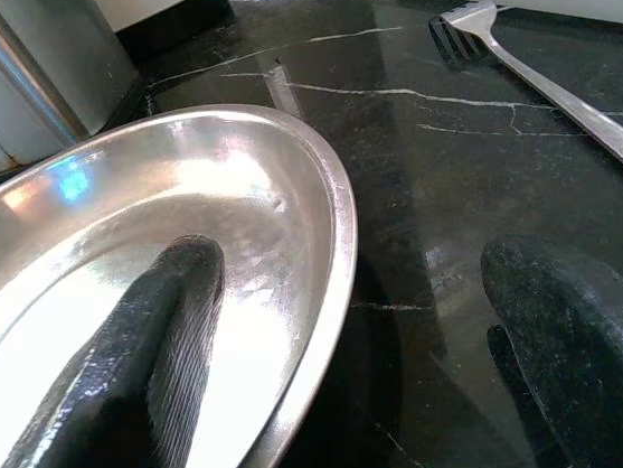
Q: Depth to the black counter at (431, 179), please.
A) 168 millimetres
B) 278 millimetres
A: A
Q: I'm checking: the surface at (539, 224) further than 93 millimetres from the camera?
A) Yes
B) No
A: A
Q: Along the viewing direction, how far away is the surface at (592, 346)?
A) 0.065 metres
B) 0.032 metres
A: A
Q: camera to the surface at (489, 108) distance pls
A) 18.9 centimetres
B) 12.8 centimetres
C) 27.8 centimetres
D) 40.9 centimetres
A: A
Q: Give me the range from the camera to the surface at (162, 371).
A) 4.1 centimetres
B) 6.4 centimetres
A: B
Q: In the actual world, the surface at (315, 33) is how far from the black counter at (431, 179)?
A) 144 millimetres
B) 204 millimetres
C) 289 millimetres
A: B
